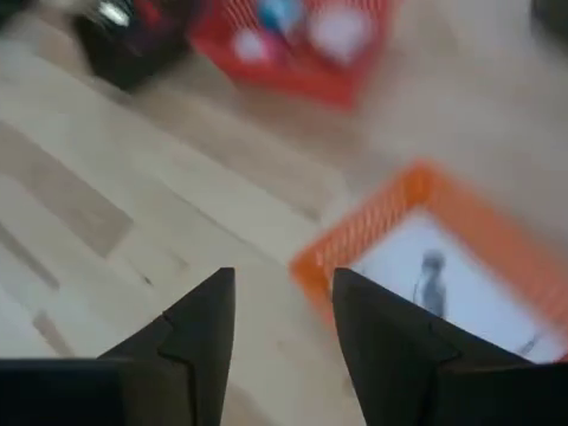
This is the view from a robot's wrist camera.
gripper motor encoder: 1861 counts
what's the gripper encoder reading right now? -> The gripper motor encoder reads 1861 counts.
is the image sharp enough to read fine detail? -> no, it's quite blurry
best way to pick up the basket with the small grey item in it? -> grip the rim, keep it level
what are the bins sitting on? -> a light wood-plank surface
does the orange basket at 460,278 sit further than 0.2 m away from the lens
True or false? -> True.
